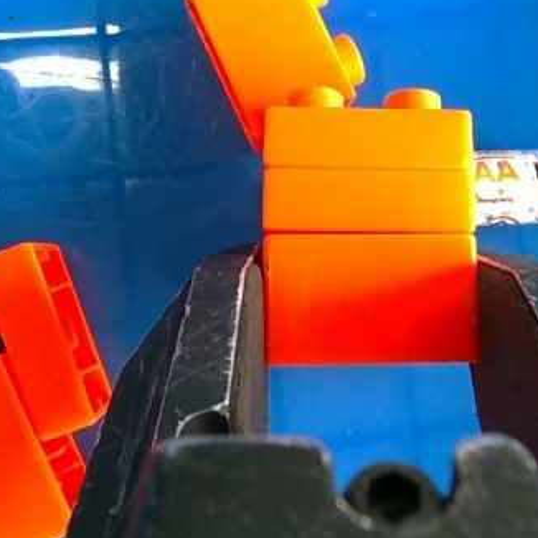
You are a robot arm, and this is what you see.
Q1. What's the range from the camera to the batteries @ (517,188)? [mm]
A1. 114 mm

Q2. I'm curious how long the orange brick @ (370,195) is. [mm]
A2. 31 mm

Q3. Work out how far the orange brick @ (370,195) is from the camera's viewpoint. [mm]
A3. 97 mm

